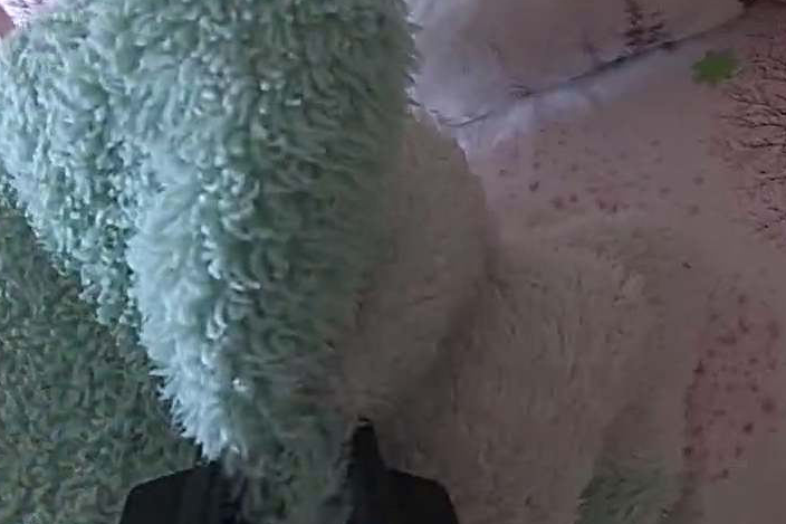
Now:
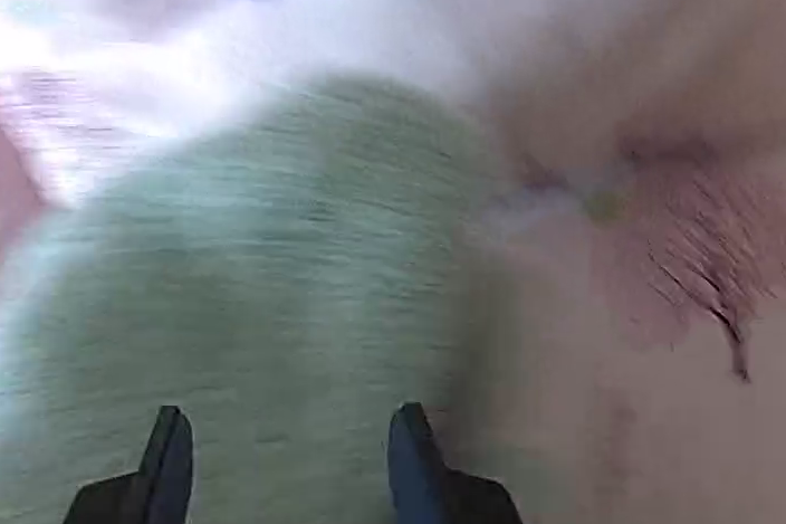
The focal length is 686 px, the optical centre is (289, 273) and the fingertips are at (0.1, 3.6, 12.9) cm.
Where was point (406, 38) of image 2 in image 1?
out of view
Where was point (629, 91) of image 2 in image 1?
out of view
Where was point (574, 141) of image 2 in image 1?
out of view
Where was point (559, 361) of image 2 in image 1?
[689, 256]
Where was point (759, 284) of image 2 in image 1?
out of view
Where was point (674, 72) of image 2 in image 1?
out of view
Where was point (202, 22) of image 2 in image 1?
out of view
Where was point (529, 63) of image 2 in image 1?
out of view
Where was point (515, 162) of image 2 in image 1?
[619, 8]
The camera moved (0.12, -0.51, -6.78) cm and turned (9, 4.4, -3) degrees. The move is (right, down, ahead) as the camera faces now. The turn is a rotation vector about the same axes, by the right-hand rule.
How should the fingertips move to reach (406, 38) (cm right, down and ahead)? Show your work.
In image 1: out of view, so can't triangulate
Depth by eye ≈ 28.4 cm
Right of the camera ≈ 5.1 cm
Down from the camera ≈ -10.2 cm
Offset = (right, down, depth) - fingertips = (5.1, -10.2, 28.4) - (0.1, 3.6, 12.9) = (5.0, -13.8, 15.5) cm
Between the fingers? no
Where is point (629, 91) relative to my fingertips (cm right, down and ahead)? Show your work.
In image 1: out of view, so can't triangulate
Depth by eye ≈ 28.4 cm
Right of the camera ≈ 15.9 cm
Down from the camera ≈ -8.5 cm
Offset = (right, down, depth) - fingertips = (15.9, -8.5, 28.4) - (0.1, 3.6, 12.9) = (15.8, -12.1, 15.5) cm
Between the fingers? no
